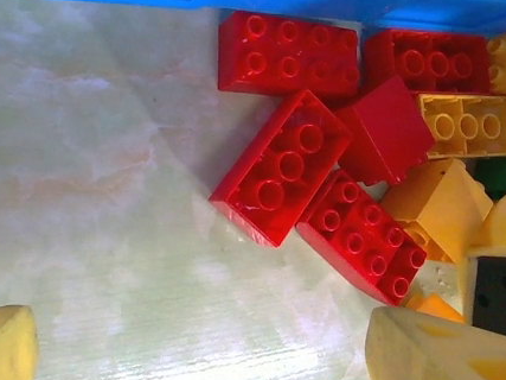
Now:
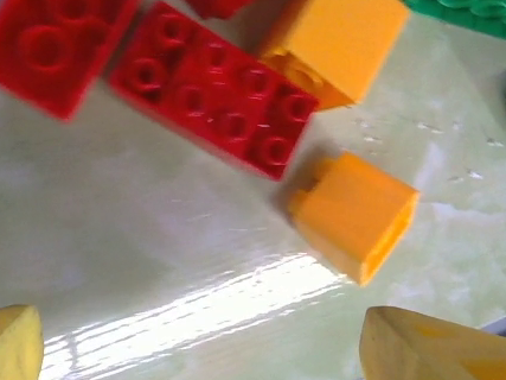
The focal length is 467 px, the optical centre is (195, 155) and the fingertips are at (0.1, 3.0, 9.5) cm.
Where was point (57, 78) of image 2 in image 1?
[271, 216]
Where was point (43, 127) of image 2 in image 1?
[238, 240]
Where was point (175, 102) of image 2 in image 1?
[344, 242]
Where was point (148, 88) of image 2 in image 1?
[329, 230]
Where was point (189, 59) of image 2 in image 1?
[354, 214]
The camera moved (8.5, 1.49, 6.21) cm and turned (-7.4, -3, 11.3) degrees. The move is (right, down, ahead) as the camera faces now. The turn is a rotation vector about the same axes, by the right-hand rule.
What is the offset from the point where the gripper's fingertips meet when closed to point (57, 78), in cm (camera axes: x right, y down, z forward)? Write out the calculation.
Same point in image 1: (271, 216)
Lens distortion: small
Corrected for the turn = (271, 216) rotated by (7.4, 3, -11.3) degrees = (300, 138)
Shift in x = 300 − 57 = 243 px
Pixels from centre = 300 − 195 = 105 px
Depth = (focal length × move right − pixels from centre × move ahead) ÷ shift = (467 × 8.5 − 105 × 6.21) ÷ 243 = (3969.5 − 652.05) ÷ 243 = 3317.45 ÷ 243 = 13.7 cm
Right of the camera = (x − centre x) × depth ÷ focal length = (57 − 195) × 13.7 ÷ 467 = -4.0 cm
Down from the camera = (y − centre y) × depth ÷ focal length = (78 − 155) × 13.7 ÷ 467 = -2.3 cm
From the fingertips = (right, down, depth) − fingertips = (-4.0, -2.3, 13.7) − (0.1, 3.0, 9.5) = (-4.1, -5.3, 4.2) cm
Would the fingertips close on that exact spot? no
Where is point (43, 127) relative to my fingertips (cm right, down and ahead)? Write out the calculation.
Same point in image 1: (238, 240)
Lens distortion: small
Corrected for the turn = (238, 240) rotated by (7.4, 3, -11.3) degrees = (272, 167)
Shift in x = 272 − 43 = 229 px
Pixels from centre = 272 − 195 = 77 px
Depth = (focal length × move right − pixels from centre × move ahead) ÷ shift = (467 × 8.5 − 77 × 6.21) ÷ 229 = (3969.5 − 478.17) ÷ 229 = 3491.33 ÷ 229 = 15.2 cm
Right of the camera = (x − centre x) × depth ÷ focal length = (43 − 195) × 15.2 ÷ 467 = -4.9 cm
Down from the camera = (y − centre y) × depth ÷ focal length = (127 − 155) × 15.2 ÷ 467 = -0.9 cm
From the fingertips = (right, down, depth) − fingertips = (-4.9, -0.9, 15.2) − (0.1, 3.0, 9.5) = (-5.0, -3.9, 5.7) cm
Would the fingertips close on that exact spot? no
